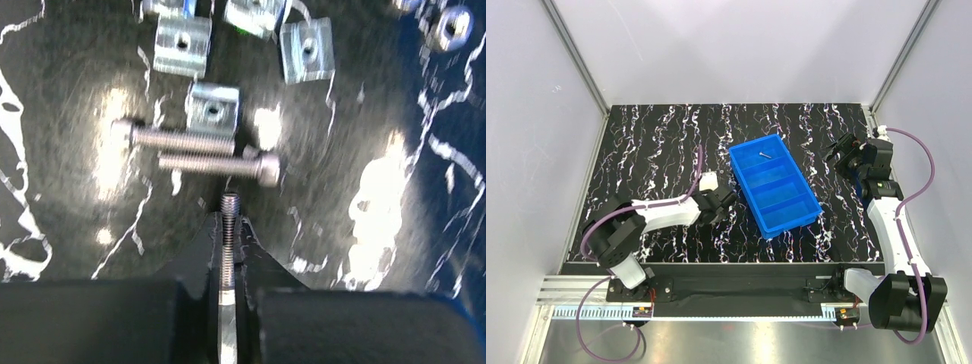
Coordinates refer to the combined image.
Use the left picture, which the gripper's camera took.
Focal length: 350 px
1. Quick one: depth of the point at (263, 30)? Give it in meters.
The estimated depth of the point at (263, 30) from the camera is 0.129m.
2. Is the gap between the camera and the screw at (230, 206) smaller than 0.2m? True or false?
True.
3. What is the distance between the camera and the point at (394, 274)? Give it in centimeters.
The camera is separated from the point at (394, 274) by 16.6cm.
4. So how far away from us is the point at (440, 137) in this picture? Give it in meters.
The point at (440, 137) has a depth from the camera of 0.151m.
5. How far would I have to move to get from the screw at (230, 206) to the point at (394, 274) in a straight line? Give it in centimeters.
A string stretched from the screw at (230, 206) to the point at (394, 274) would measure 8.8cm.
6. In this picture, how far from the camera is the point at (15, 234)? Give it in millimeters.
Seen from the camera, the point at (15, 234) lies at a depth of 147mm.
